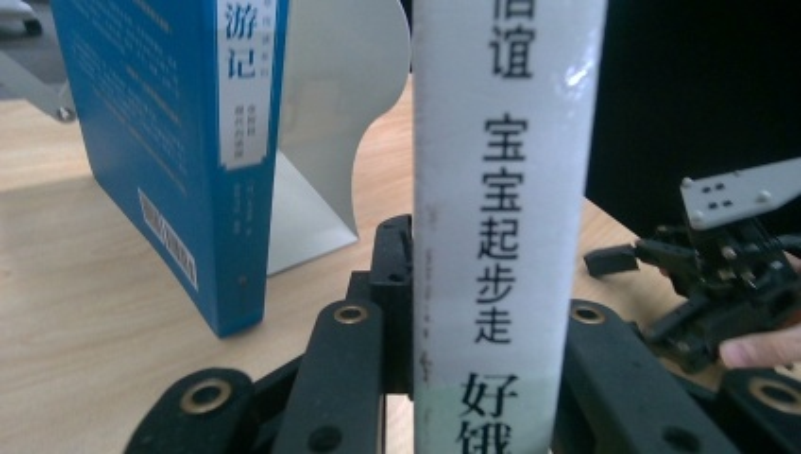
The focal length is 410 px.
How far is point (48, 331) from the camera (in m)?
0.211
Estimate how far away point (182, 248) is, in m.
0.220
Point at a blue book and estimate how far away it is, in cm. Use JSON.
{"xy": [174, 61], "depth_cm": 14.3}
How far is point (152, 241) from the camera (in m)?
0.258
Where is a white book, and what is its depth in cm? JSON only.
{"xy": [507, 52], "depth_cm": 4.5}
